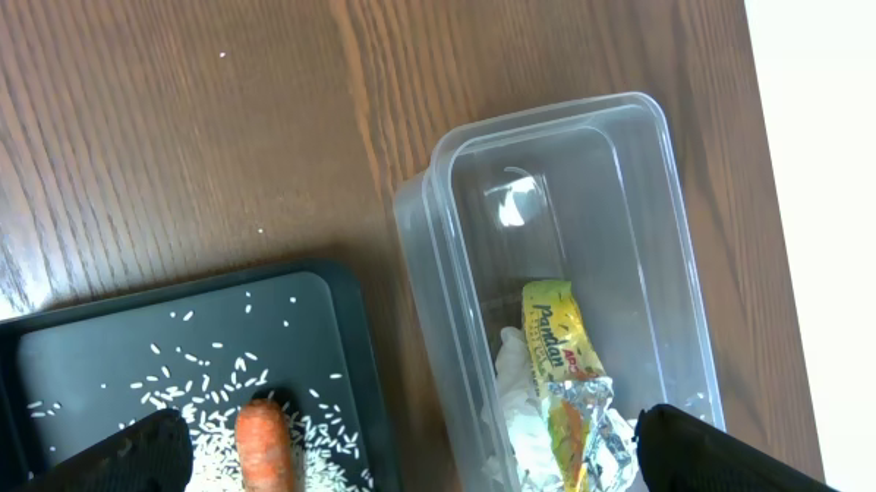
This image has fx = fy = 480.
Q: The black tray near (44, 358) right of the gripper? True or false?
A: False.
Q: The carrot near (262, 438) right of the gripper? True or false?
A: False.
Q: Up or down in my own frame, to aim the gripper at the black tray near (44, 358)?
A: Down.
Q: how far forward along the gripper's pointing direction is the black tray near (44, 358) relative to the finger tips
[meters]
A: Roughly 0.12 m.
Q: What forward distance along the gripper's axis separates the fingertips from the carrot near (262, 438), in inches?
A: Roughly 4 in.
